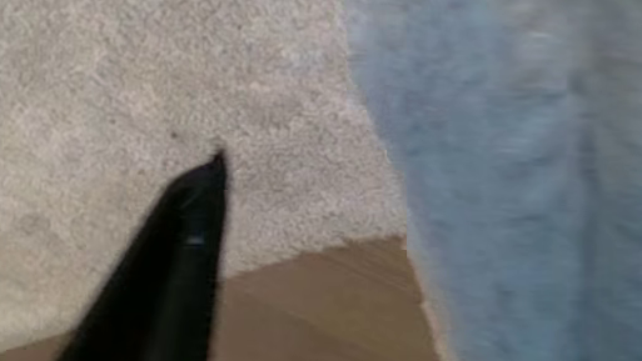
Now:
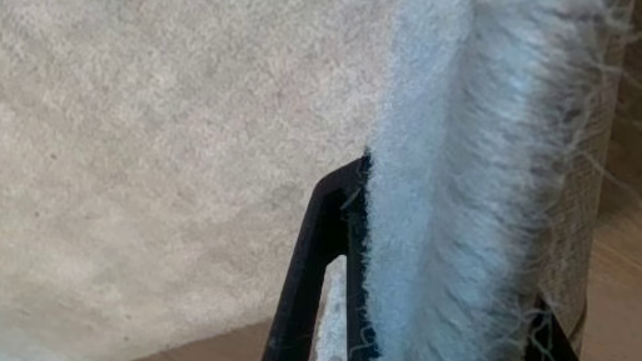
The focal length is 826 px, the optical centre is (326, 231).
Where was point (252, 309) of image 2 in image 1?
[52, 321]
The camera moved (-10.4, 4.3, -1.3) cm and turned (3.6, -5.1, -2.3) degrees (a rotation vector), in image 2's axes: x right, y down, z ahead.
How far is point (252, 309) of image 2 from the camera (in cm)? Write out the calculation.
Match in image 1: (52, 321)
Lens distortion: small
With the camera's turn undone = (52, 321) rotated by (-3.6, 5.1, 2.3) degrees = (125, 362)
Shift in x = 125 - 252 = -127 px
Pixels from centre = 125 - 326 = -201 px
Depth = (focal length * move right - pixels from centre * move ahead) / shift = (826 * (-10.4) - (-201) * (-1.3)) / (-127) = (-8590.4 - 261.3) / (-127) = -8851.7 / (-127) = 69.7 cm
